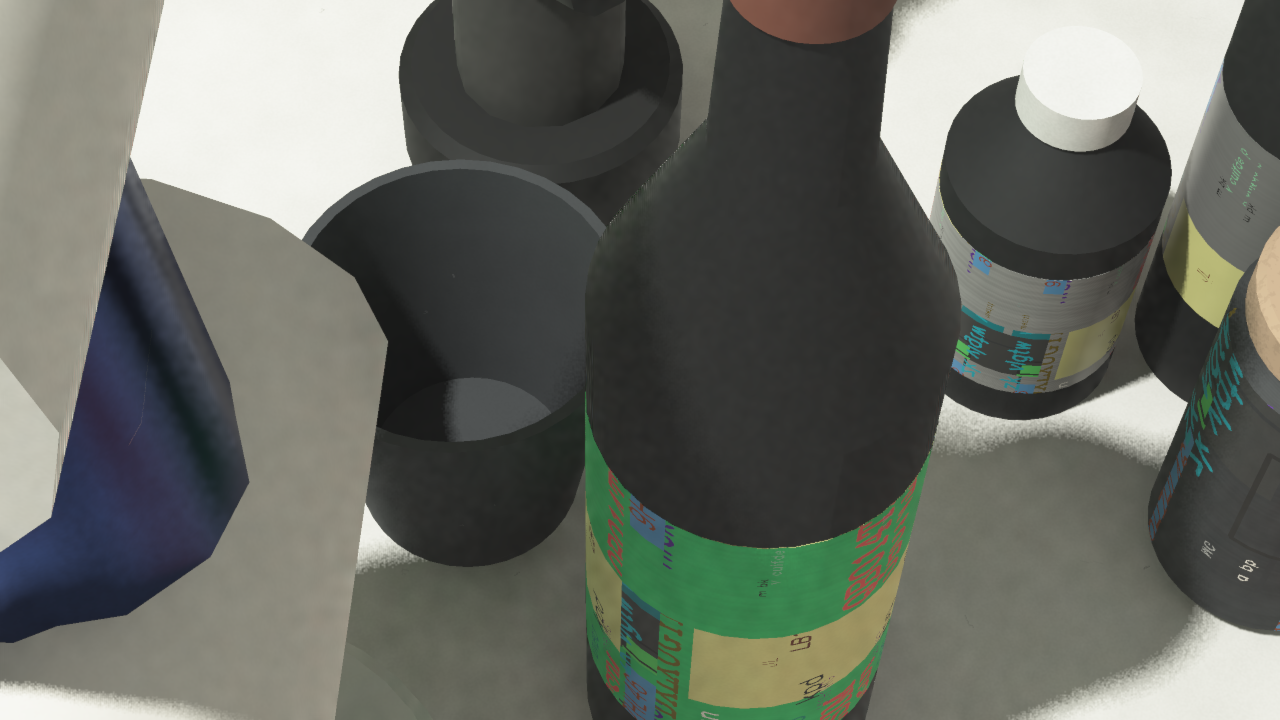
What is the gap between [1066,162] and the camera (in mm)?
602

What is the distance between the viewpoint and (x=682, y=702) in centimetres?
56.3

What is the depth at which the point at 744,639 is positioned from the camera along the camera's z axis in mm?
527

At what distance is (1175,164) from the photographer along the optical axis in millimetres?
732

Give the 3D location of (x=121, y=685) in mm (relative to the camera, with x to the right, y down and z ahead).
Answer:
(-84, 53, 385)

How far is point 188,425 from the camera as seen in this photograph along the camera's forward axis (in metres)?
0.385

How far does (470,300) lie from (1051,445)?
0.559 ft

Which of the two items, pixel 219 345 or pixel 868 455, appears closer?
pixel 219 345

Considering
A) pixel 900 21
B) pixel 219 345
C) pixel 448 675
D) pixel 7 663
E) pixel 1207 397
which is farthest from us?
pixel 900 21

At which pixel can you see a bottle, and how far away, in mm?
(1048, 222), 608 mm

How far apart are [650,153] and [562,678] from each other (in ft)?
0.525

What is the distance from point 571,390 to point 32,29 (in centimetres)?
37.5

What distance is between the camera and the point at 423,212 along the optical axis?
0.629 meters

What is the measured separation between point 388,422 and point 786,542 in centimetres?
21.2

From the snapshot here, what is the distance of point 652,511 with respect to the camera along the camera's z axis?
0.494 meters

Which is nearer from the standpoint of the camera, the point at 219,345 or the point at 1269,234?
the point at 219,345

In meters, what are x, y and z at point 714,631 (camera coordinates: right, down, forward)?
(0.016, 0.060, 0.526)

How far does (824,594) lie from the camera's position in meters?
0.514
